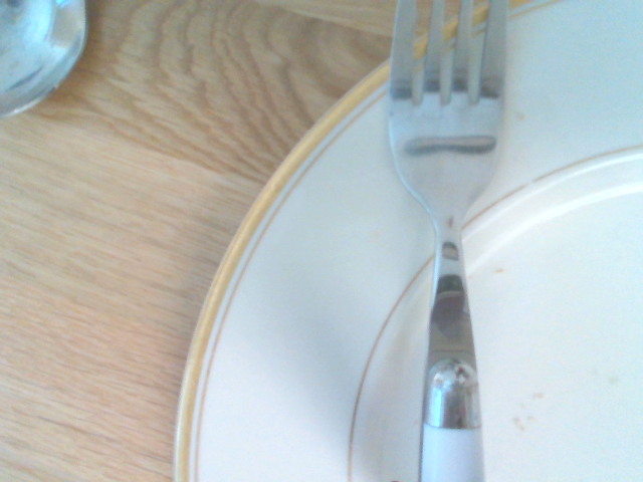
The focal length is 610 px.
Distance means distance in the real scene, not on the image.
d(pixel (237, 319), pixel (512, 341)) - 69 mm
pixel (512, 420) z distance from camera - 156 mm
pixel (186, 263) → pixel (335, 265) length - 49 mm
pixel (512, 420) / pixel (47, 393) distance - 131 mm
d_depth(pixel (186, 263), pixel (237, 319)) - 25 mm
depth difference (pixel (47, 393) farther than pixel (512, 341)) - 25 mm
